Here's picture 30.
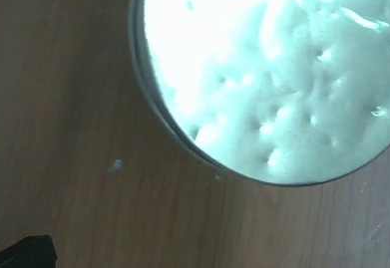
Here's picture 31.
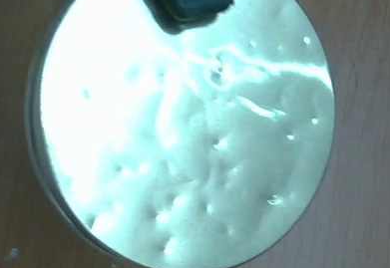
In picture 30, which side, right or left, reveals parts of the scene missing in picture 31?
Left
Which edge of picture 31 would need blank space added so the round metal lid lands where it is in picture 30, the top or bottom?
Bottom
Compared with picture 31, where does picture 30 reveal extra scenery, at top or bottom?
Bottom
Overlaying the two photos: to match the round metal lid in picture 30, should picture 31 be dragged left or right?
Right
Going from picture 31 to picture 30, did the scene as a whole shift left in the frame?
No
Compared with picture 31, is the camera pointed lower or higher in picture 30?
Lower
